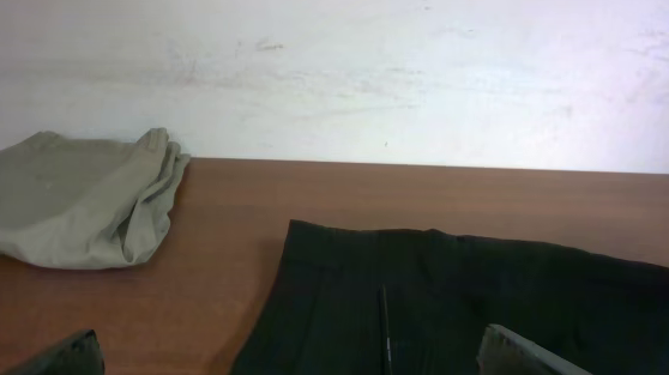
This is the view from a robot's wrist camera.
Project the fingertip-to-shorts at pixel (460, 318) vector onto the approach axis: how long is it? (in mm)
Around 193 mm.
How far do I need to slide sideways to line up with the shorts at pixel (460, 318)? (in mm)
146 mm right.
